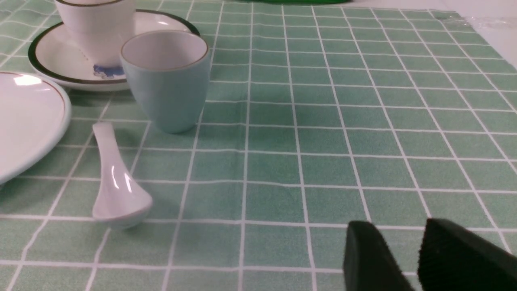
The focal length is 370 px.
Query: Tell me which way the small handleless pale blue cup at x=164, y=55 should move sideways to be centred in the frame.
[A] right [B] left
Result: A
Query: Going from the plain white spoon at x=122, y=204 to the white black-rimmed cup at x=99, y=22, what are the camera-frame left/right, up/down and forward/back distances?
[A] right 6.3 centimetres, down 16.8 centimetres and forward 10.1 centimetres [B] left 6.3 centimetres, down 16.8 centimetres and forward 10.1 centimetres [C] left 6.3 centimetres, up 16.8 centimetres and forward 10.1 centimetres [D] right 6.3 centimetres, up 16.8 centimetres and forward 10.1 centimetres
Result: C
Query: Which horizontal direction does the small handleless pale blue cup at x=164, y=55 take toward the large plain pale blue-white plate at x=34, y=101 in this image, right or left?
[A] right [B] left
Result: B
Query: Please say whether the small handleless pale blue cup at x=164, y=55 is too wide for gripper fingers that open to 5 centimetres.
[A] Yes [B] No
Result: A
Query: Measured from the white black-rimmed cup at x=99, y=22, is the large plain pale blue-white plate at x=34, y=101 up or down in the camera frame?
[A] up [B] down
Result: B
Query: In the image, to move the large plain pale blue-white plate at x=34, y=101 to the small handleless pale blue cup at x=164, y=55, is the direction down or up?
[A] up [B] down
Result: A
